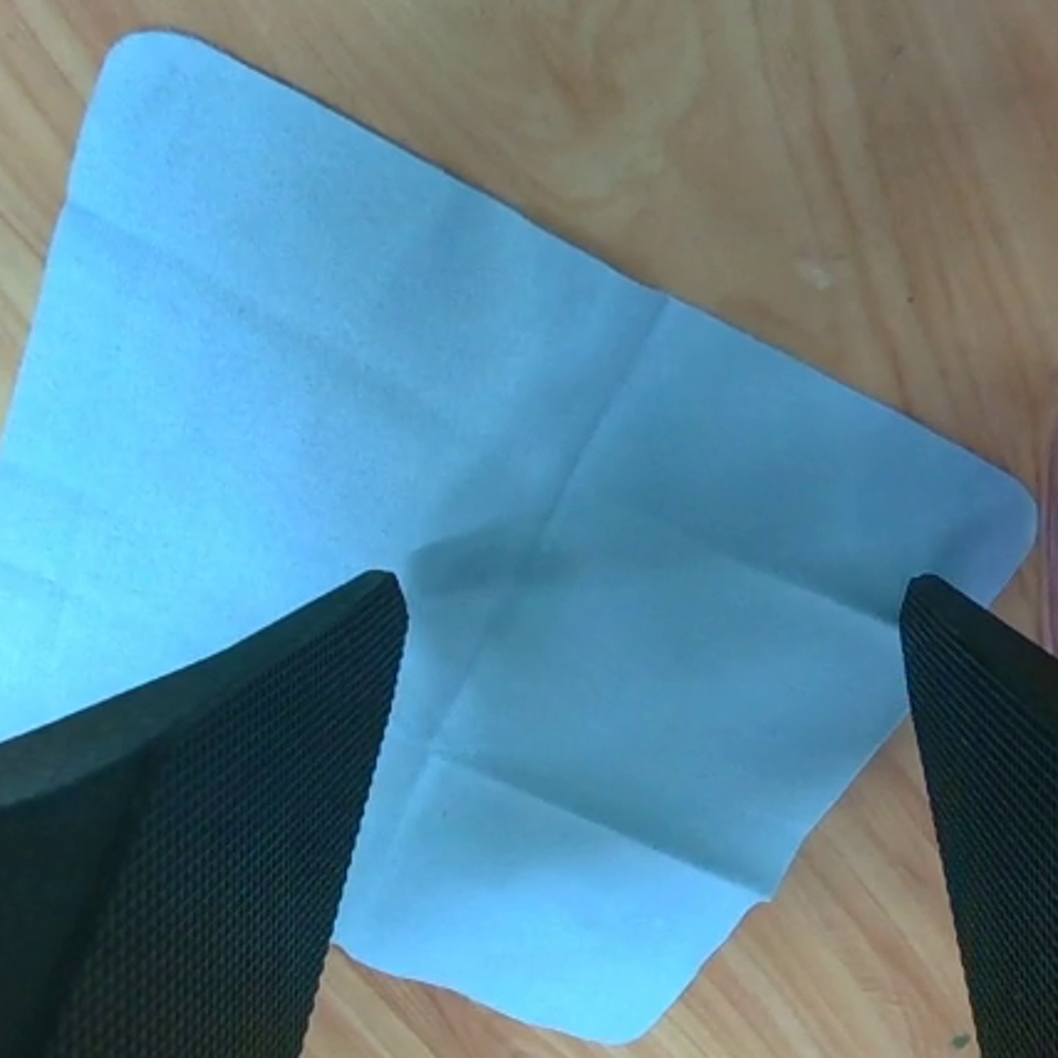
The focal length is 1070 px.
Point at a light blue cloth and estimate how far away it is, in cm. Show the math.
Position in the image: (353, 382)
Opposite edges: (21, 379), (834, 797)
Span in the image = sqrt((834 - 21)^2 + (797 - 379)^2) = 914 px
Physical span ≈ 13.4 cm
Depth = focal length * physical span / span in the image = 1070 * 13.4 / 914 = 15.7 cm
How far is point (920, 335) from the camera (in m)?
0.14
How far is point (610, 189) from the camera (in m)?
0.13
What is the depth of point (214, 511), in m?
0.15
